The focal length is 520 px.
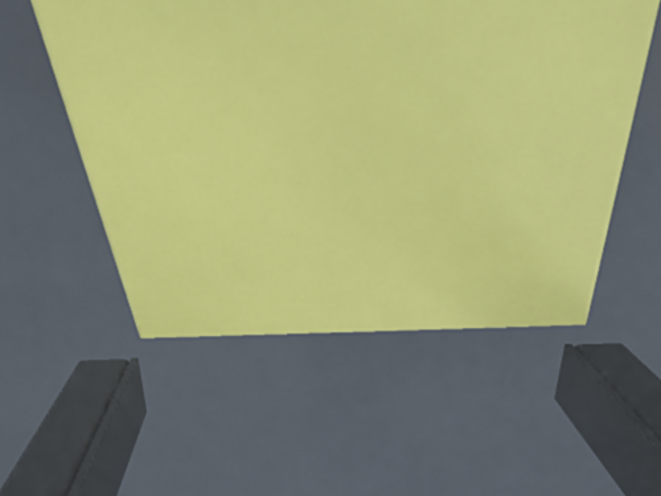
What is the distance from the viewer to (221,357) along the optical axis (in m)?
0.16

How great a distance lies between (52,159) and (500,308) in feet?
0.37

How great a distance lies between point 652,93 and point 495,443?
119mm

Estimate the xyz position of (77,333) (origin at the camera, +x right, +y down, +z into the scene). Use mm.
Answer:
(-80, 27, 159)

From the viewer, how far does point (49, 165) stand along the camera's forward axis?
0.424ft

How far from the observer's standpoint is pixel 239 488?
0.653 ft

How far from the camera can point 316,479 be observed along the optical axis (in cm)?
19.5

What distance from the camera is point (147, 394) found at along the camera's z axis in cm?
17.3

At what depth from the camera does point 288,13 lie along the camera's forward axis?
6.3cm

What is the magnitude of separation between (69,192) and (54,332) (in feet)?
0.17

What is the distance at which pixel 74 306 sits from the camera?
15.4 cm

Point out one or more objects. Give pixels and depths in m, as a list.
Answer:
- block (362, 126): 0.071 m

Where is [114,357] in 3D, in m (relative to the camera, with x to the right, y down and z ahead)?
(-0.070, 0.035, 0.164)

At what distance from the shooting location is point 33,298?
15.2 cm

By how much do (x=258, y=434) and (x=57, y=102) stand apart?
0.12 metres
